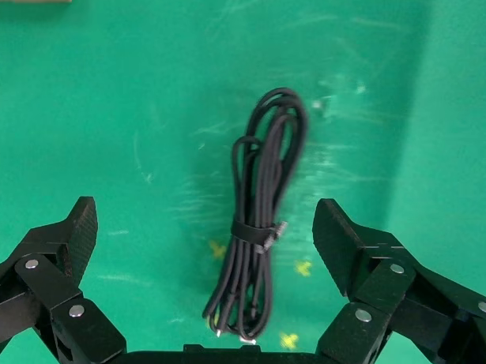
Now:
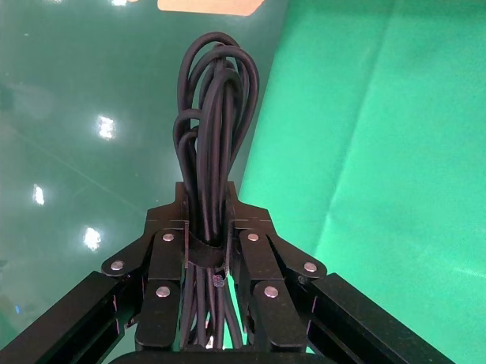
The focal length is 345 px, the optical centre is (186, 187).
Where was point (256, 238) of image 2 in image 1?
on the gripper
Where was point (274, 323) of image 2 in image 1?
on the gripper
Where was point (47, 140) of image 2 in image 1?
out of view
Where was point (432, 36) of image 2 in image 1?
[24, 42]
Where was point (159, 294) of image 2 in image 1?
on the gripper
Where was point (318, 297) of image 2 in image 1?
on the gripper
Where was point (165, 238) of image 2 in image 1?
on the gripper
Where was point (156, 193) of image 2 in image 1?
out of view
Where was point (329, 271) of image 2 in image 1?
hidden
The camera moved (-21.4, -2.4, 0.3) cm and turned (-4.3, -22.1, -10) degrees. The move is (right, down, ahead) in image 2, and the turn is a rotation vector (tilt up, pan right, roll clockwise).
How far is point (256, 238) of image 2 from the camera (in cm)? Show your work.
In image 1: it moves with the camera, so can't triangulate
Depth ≈ 12.1 cm
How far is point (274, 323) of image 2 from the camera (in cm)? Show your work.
In image 1: it moves with the camera, so can't triangulate
Depth ≈ 8.3 cm
